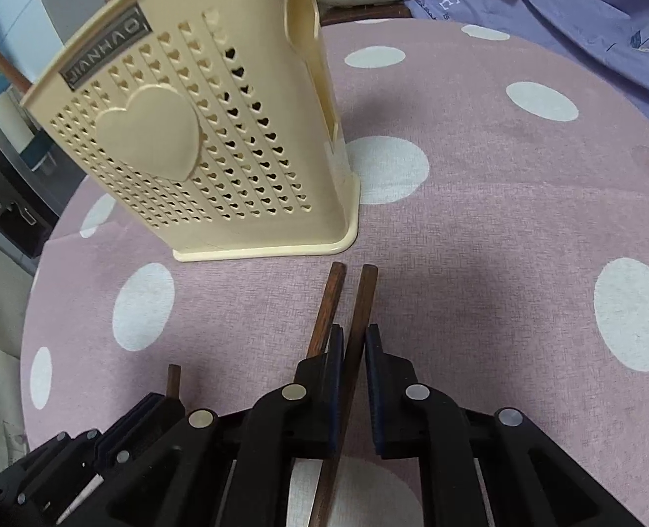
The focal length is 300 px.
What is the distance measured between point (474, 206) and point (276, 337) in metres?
0.13

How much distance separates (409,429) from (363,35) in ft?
1.50

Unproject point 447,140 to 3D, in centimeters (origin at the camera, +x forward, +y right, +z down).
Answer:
(19.0, 8.6, -8.7)

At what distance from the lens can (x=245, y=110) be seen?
91 mm

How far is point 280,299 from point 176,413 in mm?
84

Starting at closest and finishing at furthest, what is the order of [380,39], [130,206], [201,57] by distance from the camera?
[201,57], [130,206], [380,39]

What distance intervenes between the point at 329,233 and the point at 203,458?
0.402 feet

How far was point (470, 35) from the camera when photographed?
28.5 centimetres

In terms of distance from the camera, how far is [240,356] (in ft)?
0.50

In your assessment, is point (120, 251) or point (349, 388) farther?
point (120, 251)

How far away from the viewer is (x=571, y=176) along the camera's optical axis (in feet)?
0.48

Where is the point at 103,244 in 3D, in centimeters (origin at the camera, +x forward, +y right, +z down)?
(24.8, -22.6, -1.7)

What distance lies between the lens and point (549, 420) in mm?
93

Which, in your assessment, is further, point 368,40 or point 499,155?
point 368,40

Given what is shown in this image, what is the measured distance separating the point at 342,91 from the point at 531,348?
0.26m

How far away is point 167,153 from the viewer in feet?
0.36

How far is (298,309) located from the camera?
0.16m

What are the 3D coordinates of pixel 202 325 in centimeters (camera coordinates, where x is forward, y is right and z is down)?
(16.8, -7.3, 3.7)

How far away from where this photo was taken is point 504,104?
0.646ft

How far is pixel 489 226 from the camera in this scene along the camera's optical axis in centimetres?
14.9

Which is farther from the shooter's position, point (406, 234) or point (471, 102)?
point (471, 102)

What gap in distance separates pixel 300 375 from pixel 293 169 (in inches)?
3.03

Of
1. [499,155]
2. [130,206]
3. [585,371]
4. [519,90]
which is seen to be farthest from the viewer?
[519,90]
